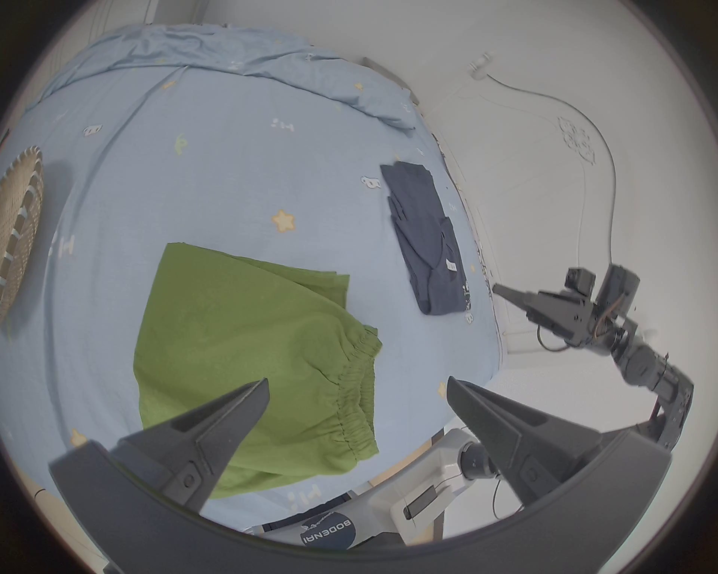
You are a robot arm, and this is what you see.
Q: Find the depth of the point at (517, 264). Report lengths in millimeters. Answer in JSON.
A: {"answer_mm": 591}
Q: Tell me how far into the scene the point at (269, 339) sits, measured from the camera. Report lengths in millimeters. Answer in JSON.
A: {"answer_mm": 182}
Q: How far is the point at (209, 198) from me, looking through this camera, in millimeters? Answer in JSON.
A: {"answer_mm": 213}
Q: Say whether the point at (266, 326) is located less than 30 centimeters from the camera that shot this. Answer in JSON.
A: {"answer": true}
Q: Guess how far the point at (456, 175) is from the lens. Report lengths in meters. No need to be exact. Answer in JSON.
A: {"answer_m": 0.77}
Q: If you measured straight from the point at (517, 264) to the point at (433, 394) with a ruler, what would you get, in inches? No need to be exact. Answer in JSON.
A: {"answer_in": 23}
